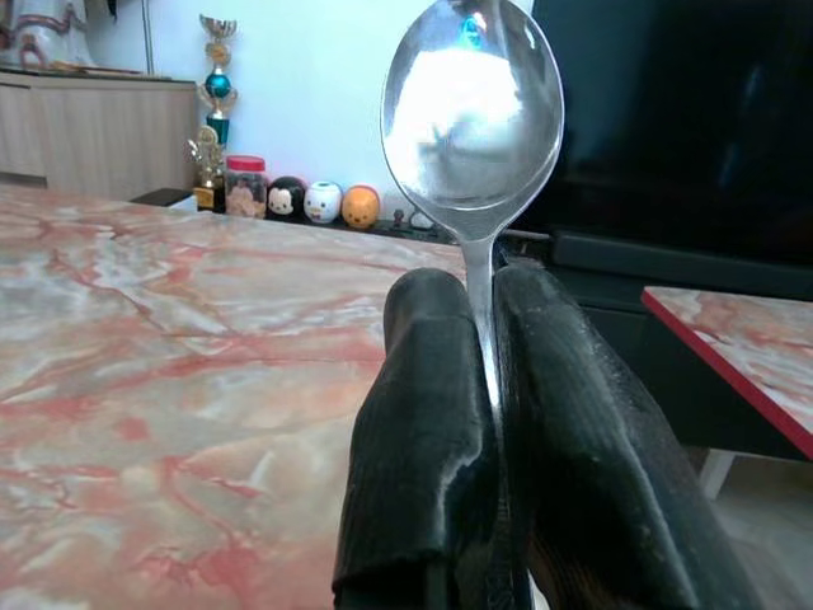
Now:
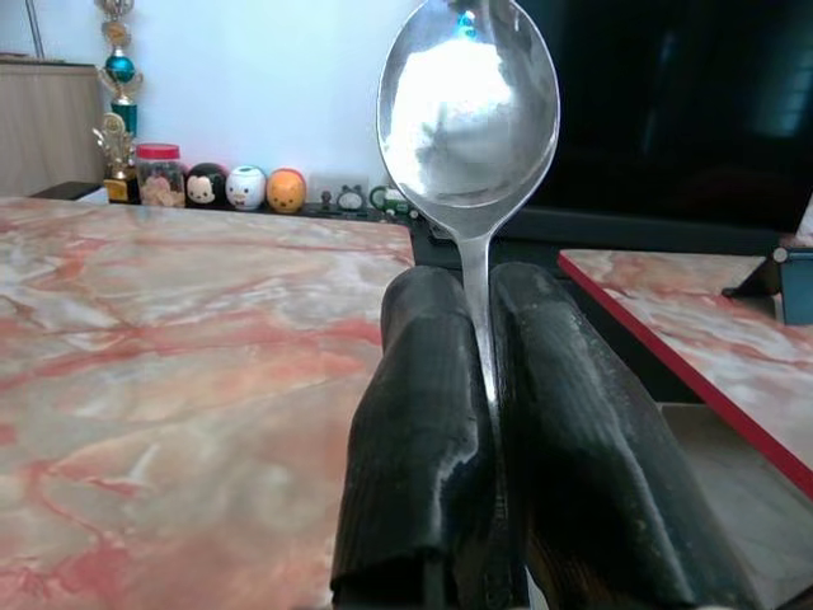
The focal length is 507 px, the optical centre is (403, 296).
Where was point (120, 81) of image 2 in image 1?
[216, 97]
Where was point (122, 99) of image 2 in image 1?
[217, 114]
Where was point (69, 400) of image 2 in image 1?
[190, 401]
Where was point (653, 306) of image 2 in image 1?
[750, 354]
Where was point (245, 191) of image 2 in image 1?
[322, 205]
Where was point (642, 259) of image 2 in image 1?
[733, 302]
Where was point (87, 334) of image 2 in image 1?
[199, 339]
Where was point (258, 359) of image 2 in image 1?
[357, 376]
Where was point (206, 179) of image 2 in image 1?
[286, 192]
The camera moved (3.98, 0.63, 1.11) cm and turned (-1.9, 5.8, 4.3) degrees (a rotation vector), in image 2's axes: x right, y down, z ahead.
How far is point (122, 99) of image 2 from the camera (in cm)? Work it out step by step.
Same point in image 1: (217, 114)
Lens distortion: small
Corrected for the turn = (217, 114) rotated by (1.9, -5.8, -4.3) degrees = (139, 103)
Parallax in x = 139 - 122 = 17 px
Pixels from centre = 139 - 403 = -264 px
Depth = (focal length · move right - pixels from centre · move ahead) / parallax = (507 · 3.98 - (-264) · 1.11) / 17 = (2017.86 - (-293.04)) / 17 = 2310.9 / 17 = 135.9 cm
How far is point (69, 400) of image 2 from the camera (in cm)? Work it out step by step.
Same point in image 1: (190, 401)
Lens distortion: small
Corrected for the turn = (190, 401) rotated by (1.9, -5.8, -4.3) degrees = (137, 407)
Parallax in x = 137 - 69 = 68 px
Pixels from centre = 137 - 403 = -266 px
Depth = (focal length · move right - pixels from centre · move ahead) / parallax = (507 · 3.98 - (-266) · 1.11) / 68 = (2017.86 - (-295.26)) / 68 = 2313.12 / 68 = 34.0 cm
